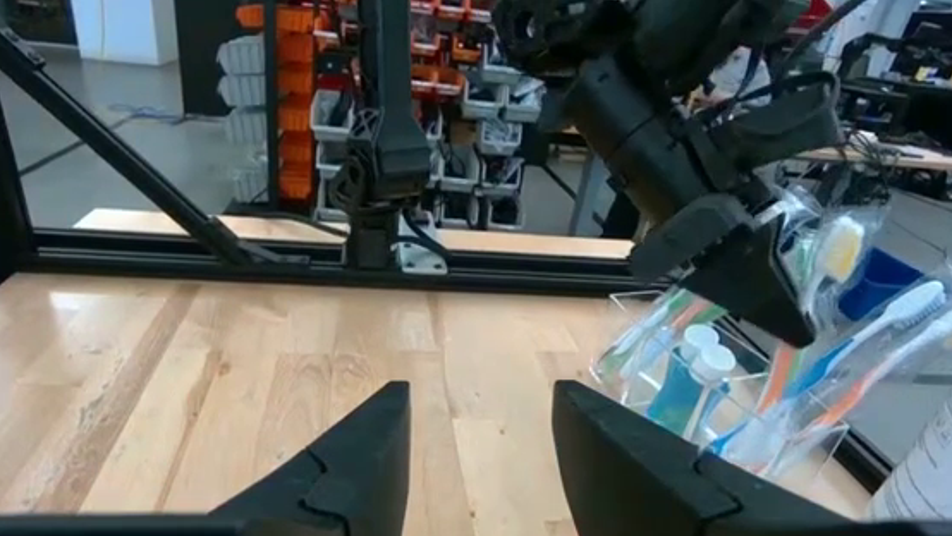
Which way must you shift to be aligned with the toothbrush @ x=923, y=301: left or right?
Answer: right
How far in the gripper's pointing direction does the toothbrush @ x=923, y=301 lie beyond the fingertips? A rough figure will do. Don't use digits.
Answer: one hundred eighty-six millimetres
